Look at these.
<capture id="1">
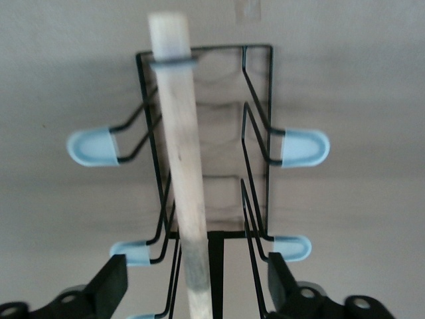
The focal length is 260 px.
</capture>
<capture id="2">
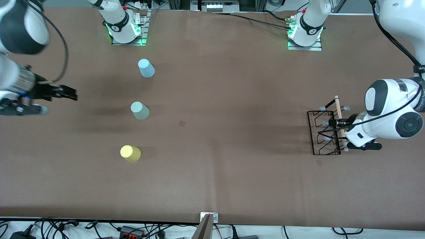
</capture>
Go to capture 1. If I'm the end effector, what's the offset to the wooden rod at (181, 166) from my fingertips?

0.4 cm to the left, 6.5 cm up, 4.8 cm back

